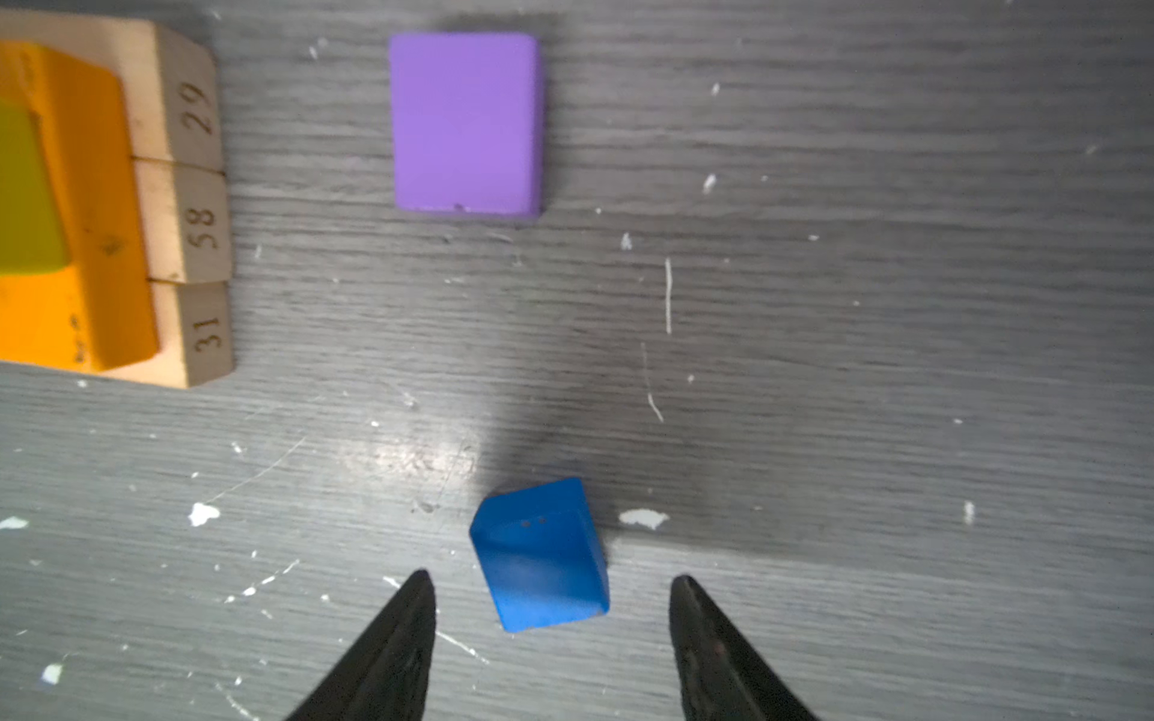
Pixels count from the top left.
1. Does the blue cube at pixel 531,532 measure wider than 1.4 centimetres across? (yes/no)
yes
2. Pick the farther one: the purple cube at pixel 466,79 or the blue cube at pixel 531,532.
Looks like the blue cube.
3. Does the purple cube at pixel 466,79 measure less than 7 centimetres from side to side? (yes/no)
yes
